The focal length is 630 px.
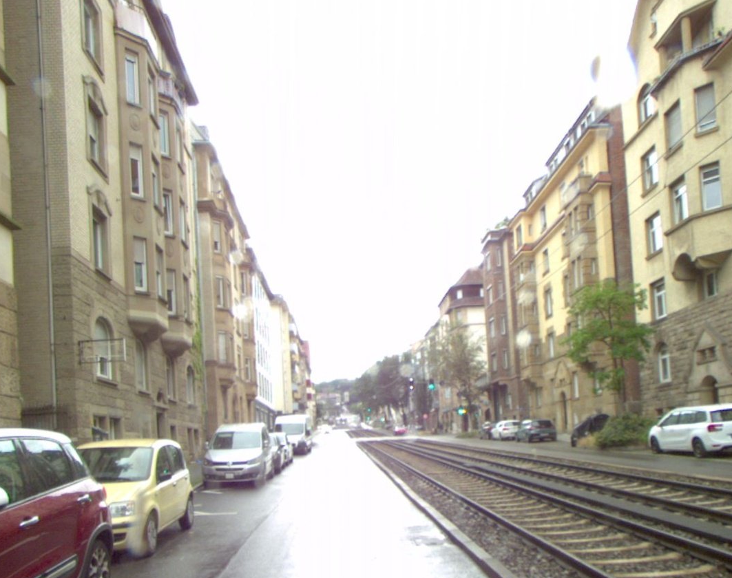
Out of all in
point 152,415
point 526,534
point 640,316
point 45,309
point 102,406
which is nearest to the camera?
point 526,534

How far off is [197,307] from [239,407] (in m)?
12.6

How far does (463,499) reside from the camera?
13319mm

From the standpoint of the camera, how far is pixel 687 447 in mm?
20461

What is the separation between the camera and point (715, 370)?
88.8 feet

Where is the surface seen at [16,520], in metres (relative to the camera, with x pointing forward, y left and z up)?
(4.09, 2.49, -1.62)

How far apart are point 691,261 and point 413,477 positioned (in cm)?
1754

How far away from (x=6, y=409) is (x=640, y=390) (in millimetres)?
34103

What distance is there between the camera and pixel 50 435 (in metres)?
15.5

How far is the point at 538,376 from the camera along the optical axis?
49737mm

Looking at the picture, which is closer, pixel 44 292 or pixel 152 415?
pixel 44 292

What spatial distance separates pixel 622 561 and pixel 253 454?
11871 millimetres

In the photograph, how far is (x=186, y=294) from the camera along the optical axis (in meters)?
26.3

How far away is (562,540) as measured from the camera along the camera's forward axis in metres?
8.67

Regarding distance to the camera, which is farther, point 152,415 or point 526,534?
point 152,415

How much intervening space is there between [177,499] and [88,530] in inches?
159

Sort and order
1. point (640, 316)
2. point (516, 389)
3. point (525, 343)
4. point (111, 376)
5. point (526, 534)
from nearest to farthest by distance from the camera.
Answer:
point (526, 534)
point (111, 376)
point (640, 316)
point (525, 343)
point (516, 389)

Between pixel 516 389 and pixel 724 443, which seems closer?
pixel 724 443

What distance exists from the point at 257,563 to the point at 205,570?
65 cm

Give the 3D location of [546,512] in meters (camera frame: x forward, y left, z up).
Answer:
(10.95, -3.27, -4.06)

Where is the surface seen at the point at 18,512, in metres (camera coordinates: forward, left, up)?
(3.99, 2.40, -1.52)

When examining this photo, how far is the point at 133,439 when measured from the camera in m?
19.6

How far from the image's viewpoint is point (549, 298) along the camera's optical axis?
49372 millimetres
